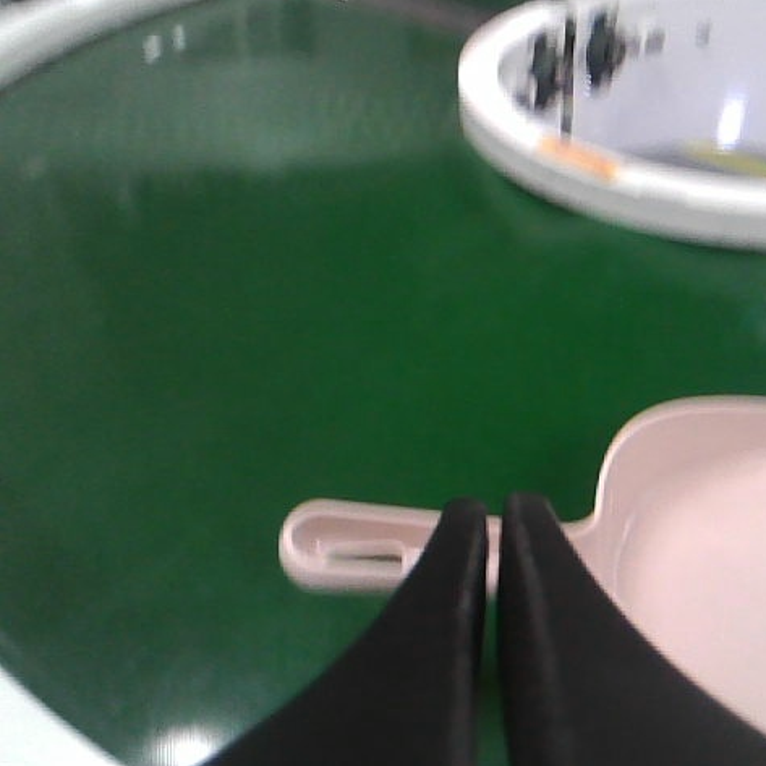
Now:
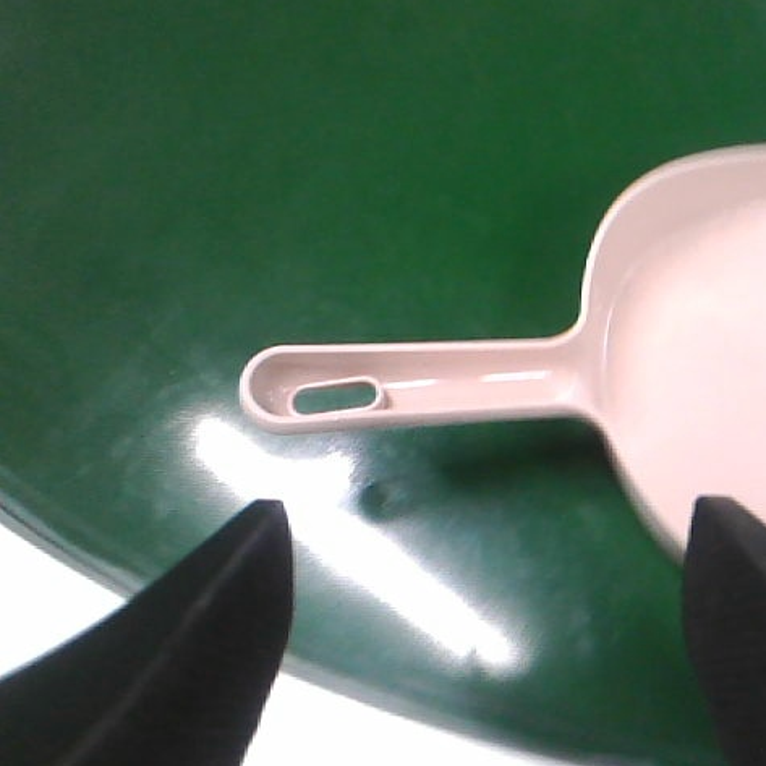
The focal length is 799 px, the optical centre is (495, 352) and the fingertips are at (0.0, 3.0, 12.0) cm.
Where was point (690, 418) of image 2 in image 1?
[703, 638]
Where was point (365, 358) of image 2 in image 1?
[397, 527]
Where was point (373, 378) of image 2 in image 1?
[401, 543]
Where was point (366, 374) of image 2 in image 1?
[396, 539]
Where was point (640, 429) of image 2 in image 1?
[657, 636]
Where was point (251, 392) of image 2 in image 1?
[294, 538]
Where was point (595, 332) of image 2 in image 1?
[609, 537]
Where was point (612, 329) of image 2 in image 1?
[627, 546]
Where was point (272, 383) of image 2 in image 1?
[312, 537]
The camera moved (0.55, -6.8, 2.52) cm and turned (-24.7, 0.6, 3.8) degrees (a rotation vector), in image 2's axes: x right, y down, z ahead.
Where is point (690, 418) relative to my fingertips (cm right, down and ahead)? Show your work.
Same point in image 1: (703, 638)
Lens distortion: small
With the camera's turn undone = (703, 638) rotated by (24.7, -0.6, -3.8) degrees = (690, 269)
Parallax in y = 269 − 418 = -149 px
Pixels from centre = 269 − 352 = -83 px
Depth = (focal length × move down − pixels from centre × move ahead) / parallax = (799 × (-6.8) − (-83) × 2.52) / (-149) = (-5433.2 − (-209.16)) / (-149) = -5224.04 / (-149) = 35.1 cm
Right of the camera = (x − centre x) × depth / focal length = (690 − 495) × 35.1 / 799 = 8.6 cm
Down from the camera = (y − centre y) × depth / focal length = (418 − 352) × 35.1 / 799 = 2.9 cm
Offset = (right, down, depth) − fingertips = (8.6, 2.9, 35.1) − (0.0, 3.0, 12.0) = (8.6, -0.1, 23.1) cm
Between the fingers? no
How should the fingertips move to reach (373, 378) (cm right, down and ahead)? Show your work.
Same point in image 1: (401, 543)
Lens distortion: small
With the camera's turn undone = (401, 543) rotated by (24.7, -0.6, -3.8) degrees = (395, 199)
Parallax in y = 199 − 378 = -179 px
Pixels from centre = 199 − 352 = -153 px
Depth = (focal length × move down − pixels from centre × move ahead) / parallax = (799 × (-6.8) − (-153) × 2.52) / (-179) = (-5433.2 − (-385.56)) / (-179) = -5047.64 / (-179) = 28.2 cm
Right of the camera = (x − centre x) × depth / focal length = (373 − 495) × 28.2 / 799 = -4.3 cm
Down from the camera = (y − centre y) × depth / focal length = (378 − 352) × 28.2 / 799 = 0.9 cm
Offset = (right, down, depth) − fingertips = (-4.3, 0.9, 28.2) − (0.0, 3.0, 12.0) = (-4.3, -2.1, 16.2) cm
Between the fingers? no
